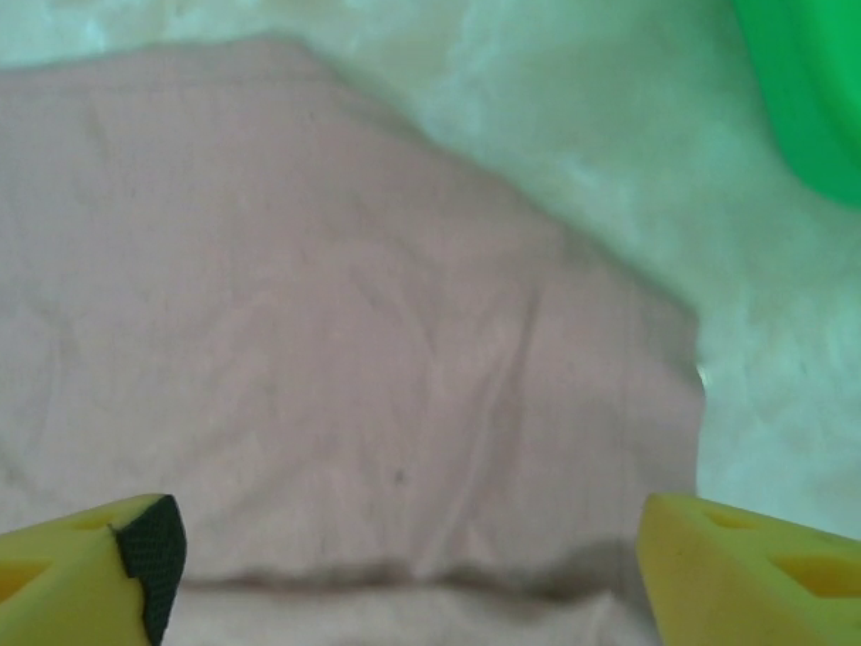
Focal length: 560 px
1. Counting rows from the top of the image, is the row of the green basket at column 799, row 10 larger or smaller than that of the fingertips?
Smaller.
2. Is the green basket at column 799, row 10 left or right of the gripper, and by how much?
0.079m right.
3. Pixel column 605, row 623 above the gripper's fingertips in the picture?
No.
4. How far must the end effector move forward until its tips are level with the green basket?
0.057m.
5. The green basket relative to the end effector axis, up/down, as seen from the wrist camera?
0.079m up.
